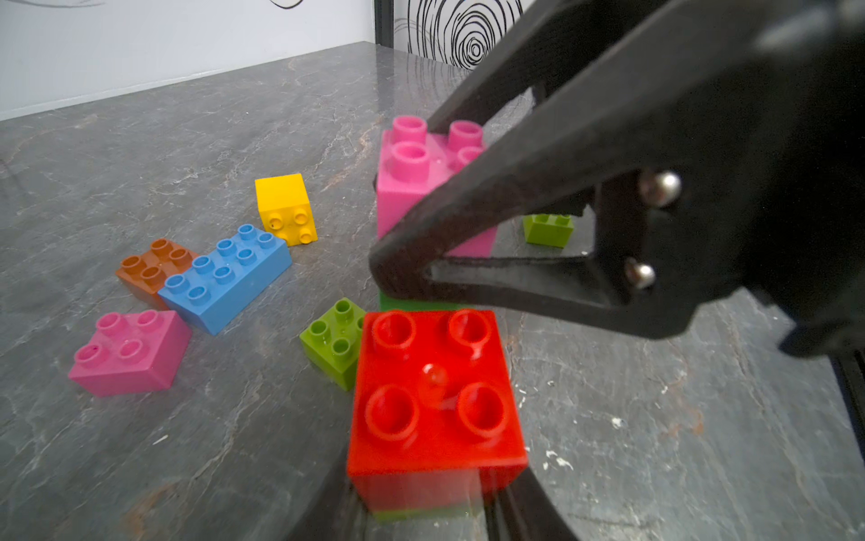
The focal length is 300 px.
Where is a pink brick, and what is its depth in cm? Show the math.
Pixel: (130, 357)
Opposite edges: (127, 314), (132, 392)
Apparent size = √((132 − 127)² + (392 − 314)²) = 78 px
Actual size ≈ 3.6 cm
Distance from the camera = focal length × actual size / apparent size = 300 × 3.6 / 78 = 13.8 cm
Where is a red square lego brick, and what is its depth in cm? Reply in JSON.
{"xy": [437, 447], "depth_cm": 5.6}
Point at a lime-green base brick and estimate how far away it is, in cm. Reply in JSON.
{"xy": [331, 335], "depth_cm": 15.5}
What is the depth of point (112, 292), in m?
0.18
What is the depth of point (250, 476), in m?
0.13
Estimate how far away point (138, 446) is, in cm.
13.3
